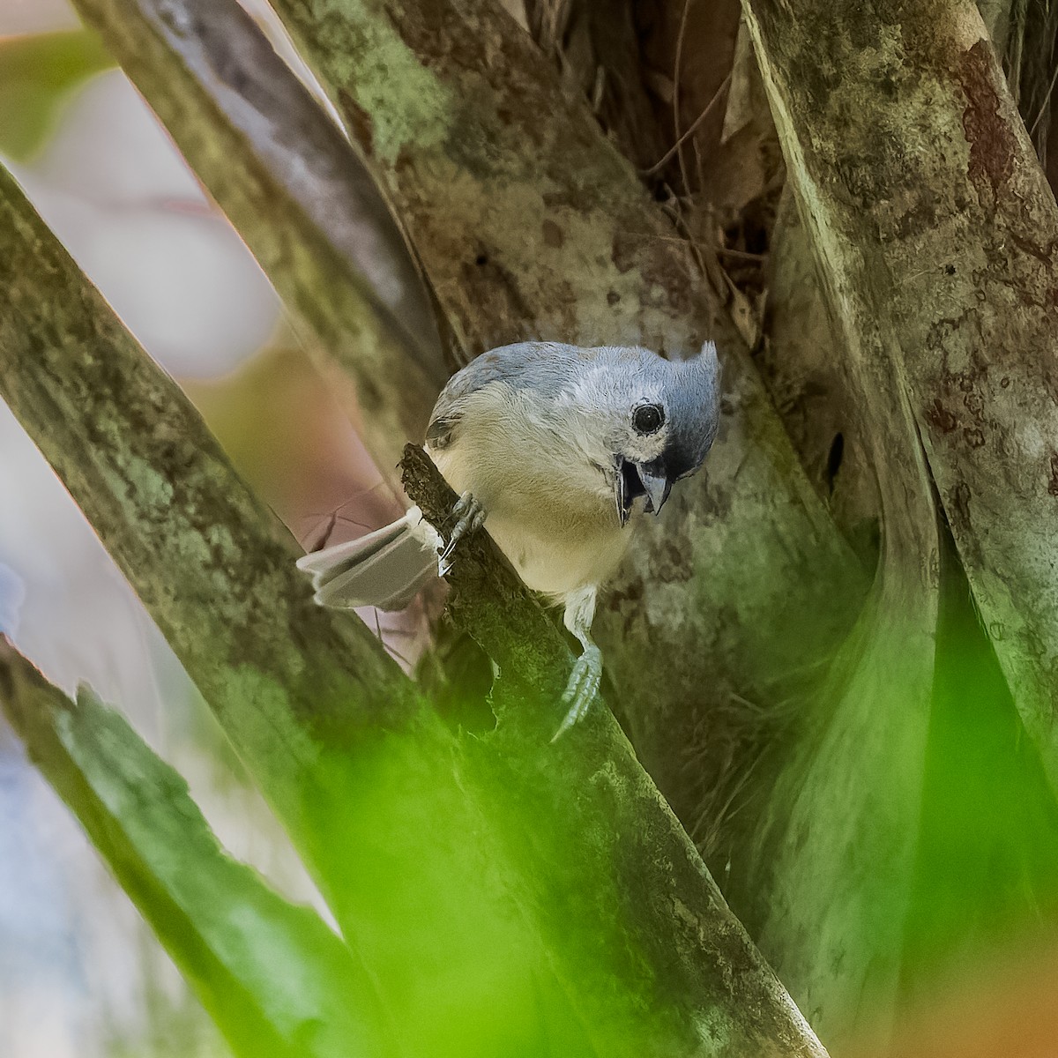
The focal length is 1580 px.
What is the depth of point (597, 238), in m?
0.353
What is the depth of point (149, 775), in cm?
32.4
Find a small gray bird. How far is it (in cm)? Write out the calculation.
Pixel: (541, 478)
Opposite edges: (326, 605), (713, 358)
Size in the image = sqrt((713 - 326)**2 + (605 - 358)**2) = 459 px
Actual size ~ 10.3 cm
Distance = focal length * actual size / size in the image = 1580 * 10.3 / 459 = 35.5 cm
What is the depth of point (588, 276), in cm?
35.2
